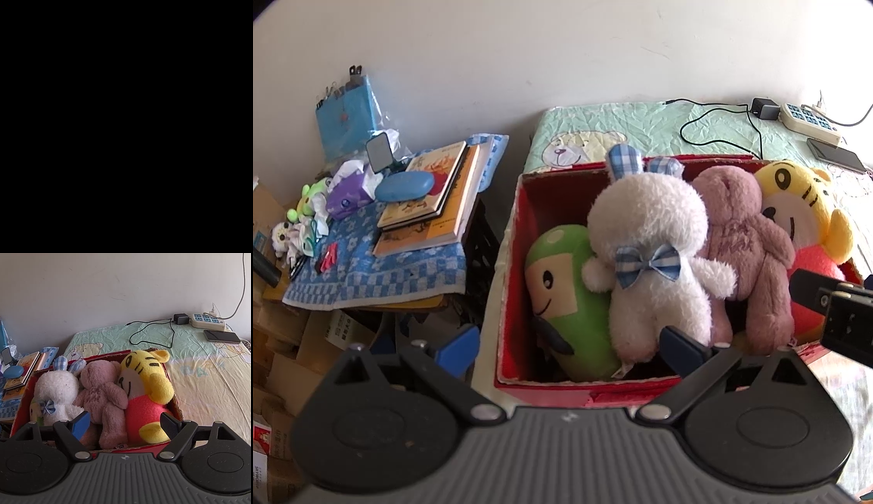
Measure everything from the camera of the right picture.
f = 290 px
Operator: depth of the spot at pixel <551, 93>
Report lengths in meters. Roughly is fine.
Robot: 0.58 meters
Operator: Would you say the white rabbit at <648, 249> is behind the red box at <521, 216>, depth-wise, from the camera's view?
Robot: nope
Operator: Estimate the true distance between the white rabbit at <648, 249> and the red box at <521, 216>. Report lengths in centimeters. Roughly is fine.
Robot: 12 centimeters
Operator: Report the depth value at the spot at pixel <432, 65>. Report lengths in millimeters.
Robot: 501 millimeters
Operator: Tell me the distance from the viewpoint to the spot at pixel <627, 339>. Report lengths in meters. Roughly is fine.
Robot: 0.18 meters
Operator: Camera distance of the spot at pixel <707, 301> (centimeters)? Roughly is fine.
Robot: 17 centimeters
